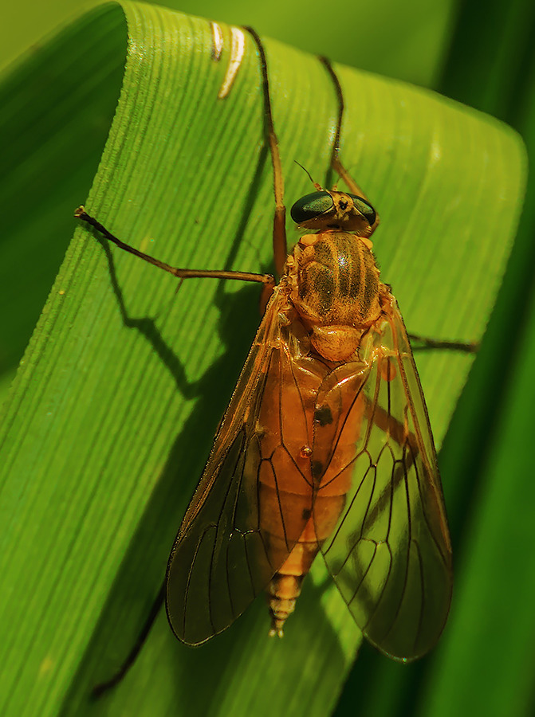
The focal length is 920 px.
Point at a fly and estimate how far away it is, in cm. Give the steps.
Pixel: (320, 445)
Opposite edges: (281, 632), (324, 63)
Size in pixels = sqrt((324 - 281)^2 + (632 - 63)^2) = 571 px
True size ≈ 1.5 cm
Distance = focal length * true size / size in pixels = 920 * 1.5 / 571 = 2.4 cm
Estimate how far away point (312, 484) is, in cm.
2.4
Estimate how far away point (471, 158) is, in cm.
2.6
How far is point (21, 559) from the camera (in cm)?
2.3
